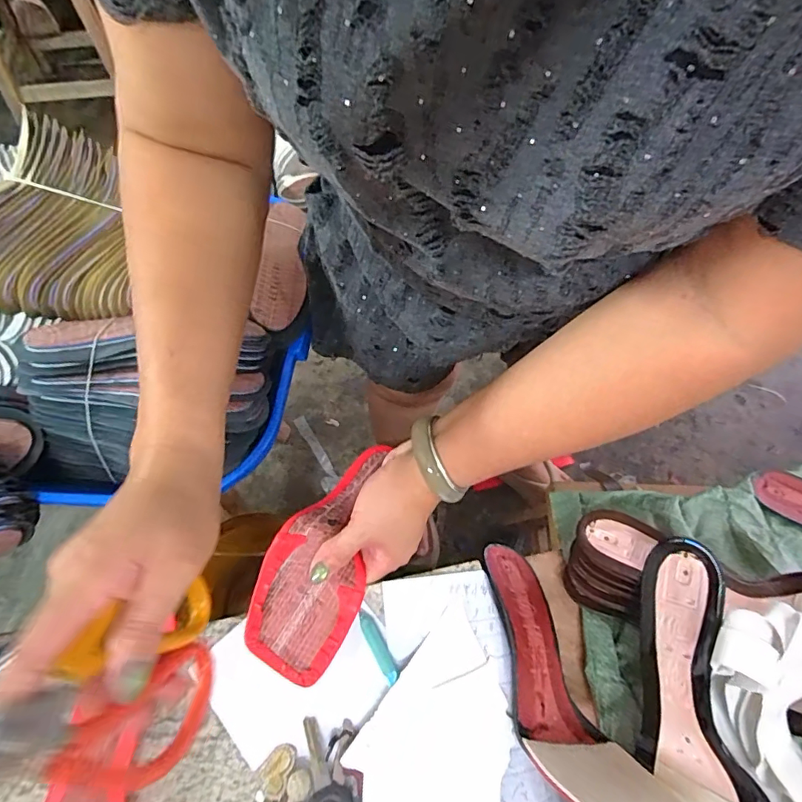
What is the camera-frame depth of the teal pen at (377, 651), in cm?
37.4
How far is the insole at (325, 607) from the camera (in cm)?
43.0
